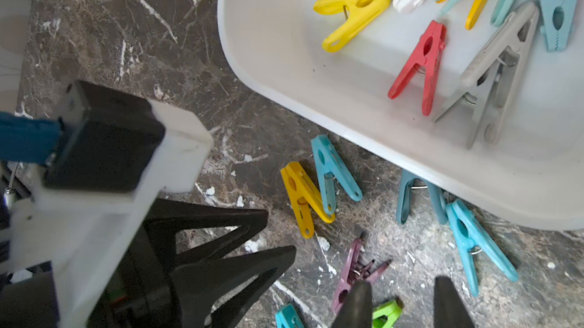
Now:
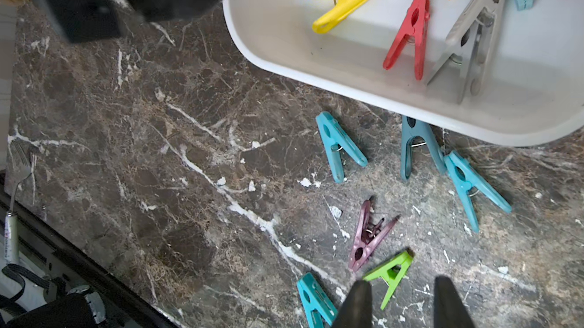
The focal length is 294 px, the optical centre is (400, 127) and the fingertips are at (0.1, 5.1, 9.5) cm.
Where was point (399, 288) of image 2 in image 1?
out of view
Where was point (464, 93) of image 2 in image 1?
[475, 139]
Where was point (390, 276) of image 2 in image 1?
[375, 326]
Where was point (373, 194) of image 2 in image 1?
[365, 231]
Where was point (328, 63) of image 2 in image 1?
[329, 84]
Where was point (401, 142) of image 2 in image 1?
[401, 181]
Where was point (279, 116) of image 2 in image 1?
[275, 131]
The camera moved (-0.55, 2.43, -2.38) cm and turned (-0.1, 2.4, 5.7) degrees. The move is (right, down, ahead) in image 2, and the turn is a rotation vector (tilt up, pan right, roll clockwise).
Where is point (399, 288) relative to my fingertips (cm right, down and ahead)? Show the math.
Match in image 1: out of view, so can't triangulate
Depth ≈ 24.4 cm
Right of the camera ≈ -0.1 cm
Down from the camera ≈ 12.5 cm
From the fingertips = (right, down, depth) - fingertips = (-0.1, 12.5, 24.4) - (0.1, 5.1, 9.5) = (-0.2, 7.4, 14.9) cm
Between the fingers? no
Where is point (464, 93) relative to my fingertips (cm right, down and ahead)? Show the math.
Match in image 1: (475, 139)
Lens distortion: small, but non-square pixels can throw off triangulation
Depth ≈ 21.3 cm
Right of the camera ≈ 4.6 cm
Down from the camera ≈ -2.3 cm
From the fingertips = (right, down, depth) - fingertips = (4.6, -2.3, 21.3) - (0.1, 5.1, 9.5) = (4.5, -7.4, 11.8) cm
Between the fingers? no
